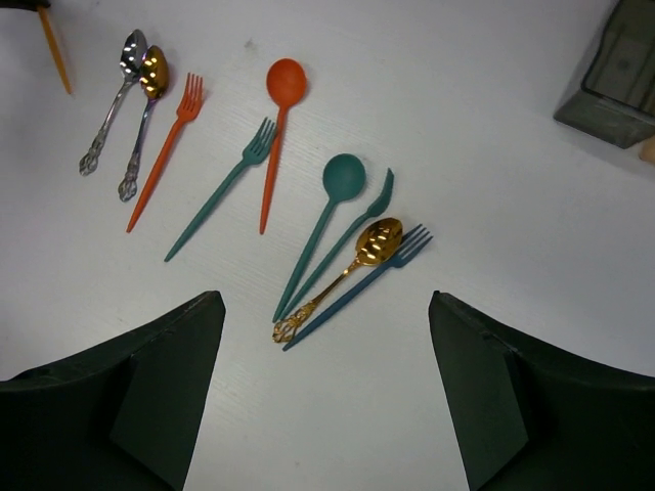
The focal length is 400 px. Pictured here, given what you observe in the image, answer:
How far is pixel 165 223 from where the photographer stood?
414 mm

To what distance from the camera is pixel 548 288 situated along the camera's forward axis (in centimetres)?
36.4

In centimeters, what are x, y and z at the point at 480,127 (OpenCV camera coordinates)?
(15.1, -11.2, 38.6)

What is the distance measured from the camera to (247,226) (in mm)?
404

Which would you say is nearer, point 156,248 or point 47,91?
point 156,248

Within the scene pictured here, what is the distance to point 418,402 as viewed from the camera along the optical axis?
36.7 cm

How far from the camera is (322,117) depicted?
0.406 m

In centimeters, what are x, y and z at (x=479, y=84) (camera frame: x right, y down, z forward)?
(15.2, -15.6, 39.0)

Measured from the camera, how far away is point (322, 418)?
37.6cm

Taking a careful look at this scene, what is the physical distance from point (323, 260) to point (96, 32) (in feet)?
1.195

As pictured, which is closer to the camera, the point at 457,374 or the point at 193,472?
the point at 457,374

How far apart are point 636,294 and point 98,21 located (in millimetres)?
614

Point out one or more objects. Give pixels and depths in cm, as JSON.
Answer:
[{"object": "orange fork", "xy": [165, 153], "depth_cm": 41.6}, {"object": "teal spoon", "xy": [322, 219], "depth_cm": 38.9}, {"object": "orange spoon", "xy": [277, 134], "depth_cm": 40.3}, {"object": "teal fork", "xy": [220, 188], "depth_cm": 40.2}, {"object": "silver spoon", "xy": [114, 102], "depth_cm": 43.1}, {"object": "gold spoon", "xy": [353, 266], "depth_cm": 38.4}]

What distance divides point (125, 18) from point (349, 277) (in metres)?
0.379

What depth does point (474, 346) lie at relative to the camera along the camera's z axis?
0.335 ft

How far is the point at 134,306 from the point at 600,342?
0.443m

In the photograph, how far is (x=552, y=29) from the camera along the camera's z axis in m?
0.388

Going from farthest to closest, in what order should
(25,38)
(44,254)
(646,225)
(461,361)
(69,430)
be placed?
(25,38) → (44,254) → (646,225) → (461,361) → (69,430)
